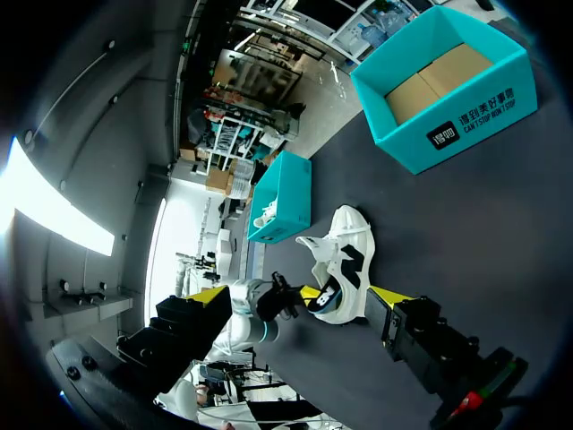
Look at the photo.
> Find the depth of pixel (153,163). (Unit: centimetres) Answer in JSON.
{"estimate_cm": 401}
> So how far is pixel (191,265) from pixel (153,163) (centimetres)? Answer in JSON.
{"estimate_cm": 443}
> Pick the nearer of pixel (191,265) and pixel (258,352). Answer in JSON.
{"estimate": "pixel (258,352)"}
> i need the depth for pixel (342,66)
(Unit: centimetres) Answer in JSON.
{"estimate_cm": 224}
